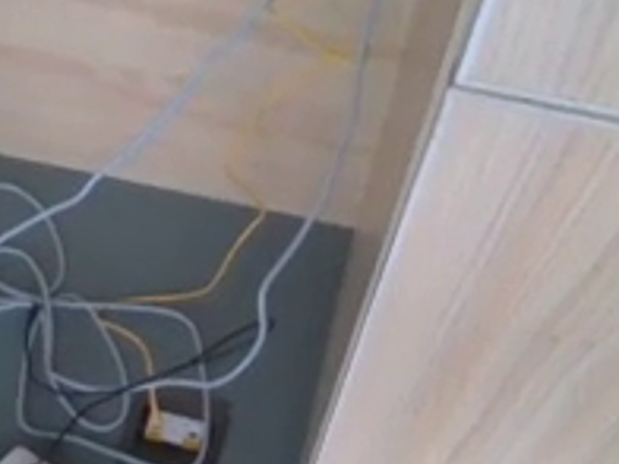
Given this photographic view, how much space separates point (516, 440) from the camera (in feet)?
2.21

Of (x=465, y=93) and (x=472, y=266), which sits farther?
(x=472, y=266)

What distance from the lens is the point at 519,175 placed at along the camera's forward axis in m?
0.48

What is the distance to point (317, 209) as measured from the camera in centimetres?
122.1

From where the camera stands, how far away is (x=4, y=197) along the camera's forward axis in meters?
1.22

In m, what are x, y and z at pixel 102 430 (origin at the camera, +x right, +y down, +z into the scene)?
(-0.220, 0.210, 1.084)

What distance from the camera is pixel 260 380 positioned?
1.14 meters

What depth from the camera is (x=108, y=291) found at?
116.7 cm

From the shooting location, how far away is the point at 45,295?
1.16 meters

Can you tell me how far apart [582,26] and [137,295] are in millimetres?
829

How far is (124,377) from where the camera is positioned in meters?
1.12

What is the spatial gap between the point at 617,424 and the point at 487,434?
7.8cm

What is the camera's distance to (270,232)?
4.052ft

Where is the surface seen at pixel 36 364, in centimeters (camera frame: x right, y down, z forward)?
(-29.8, 14.3, 111.2)

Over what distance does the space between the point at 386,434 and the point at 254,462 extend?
42.1 cm

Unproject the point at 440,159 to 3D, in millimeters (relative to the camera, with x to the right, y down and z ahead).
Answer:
(55, -30, 474)

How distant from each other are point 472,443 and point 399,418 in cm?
5.2

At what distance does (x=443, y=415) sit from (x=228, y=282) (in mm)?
556

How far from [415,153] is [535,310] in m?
0.12
